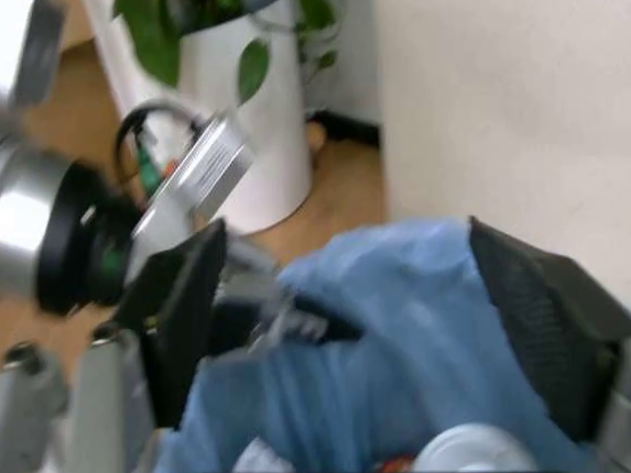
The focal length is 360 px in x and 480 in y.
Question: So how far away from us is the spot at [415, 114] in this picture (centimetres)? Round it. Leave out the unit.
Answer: 38

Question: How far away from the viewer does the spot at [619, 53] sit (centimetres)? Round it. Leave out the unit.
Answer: 25

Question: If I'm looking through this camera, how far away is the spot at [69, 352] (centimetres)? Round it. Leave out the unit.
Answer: 85

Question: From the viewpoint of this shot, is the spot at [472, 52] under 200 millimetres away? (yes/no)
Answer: No

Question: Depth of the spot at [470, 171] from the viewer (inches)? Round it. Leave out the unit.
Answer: 14

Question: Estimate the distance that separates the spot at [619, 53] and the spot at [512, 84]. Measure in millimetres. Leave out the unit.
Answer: 67

